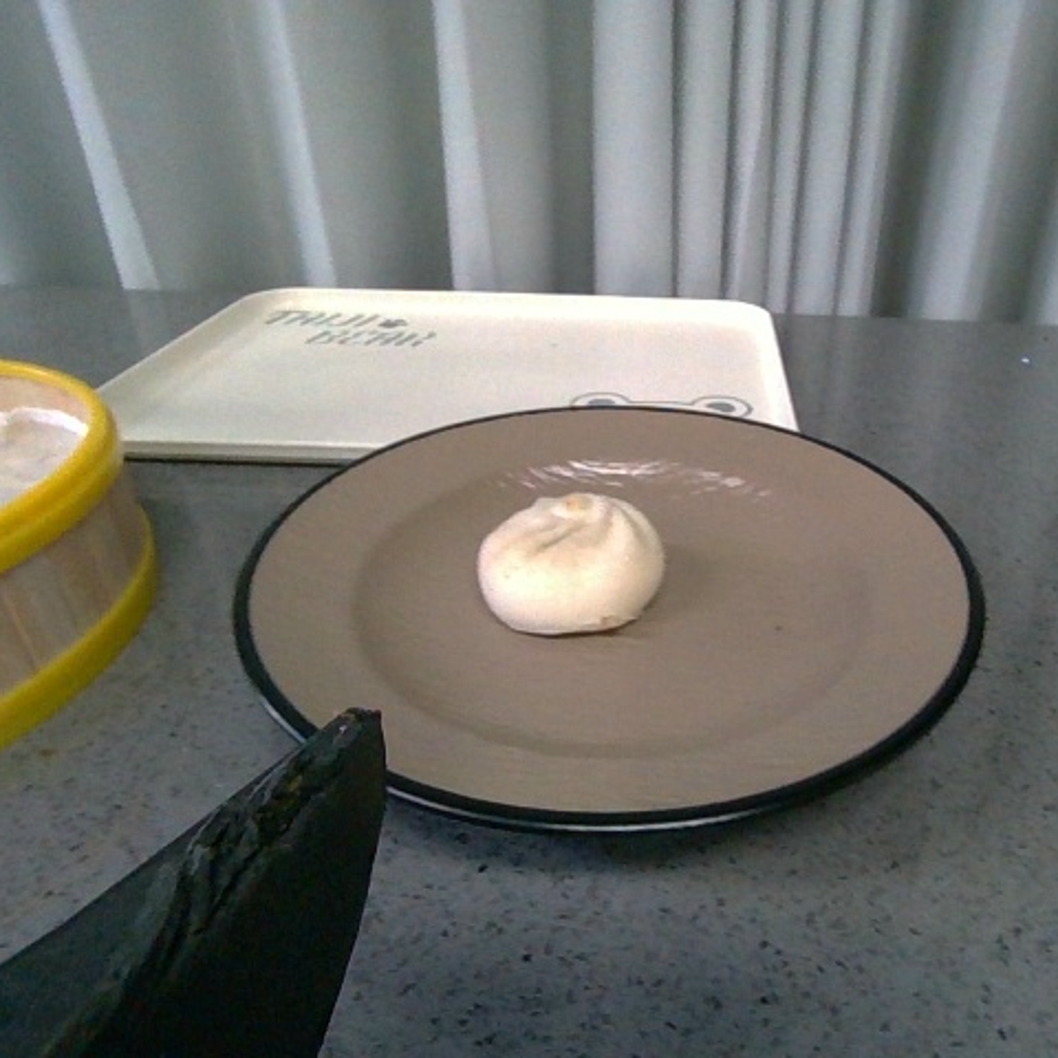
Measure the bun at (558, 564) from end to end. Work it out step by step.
True size ≈ 5.9 cm
Opposite edges: (476, 571), (663, 557)
Size in the image = √((663 - 476)² + (571 - 557)²) = 188 px
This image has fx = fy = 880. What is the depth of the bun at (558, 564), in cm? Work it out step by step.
Depth = focal length · true size / size in the image = 880 · 5.9 / 188 = 27.6 cm
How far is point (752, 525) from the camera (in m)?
0.330
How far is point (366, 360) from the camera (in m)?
0.569
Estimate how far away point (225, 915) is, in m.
0.068
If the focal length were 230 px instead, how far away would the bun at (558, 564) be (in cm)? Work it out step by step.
Depth = focal length · true size / size in the image = 230 · 5.9 / 188 = 7.2 cm
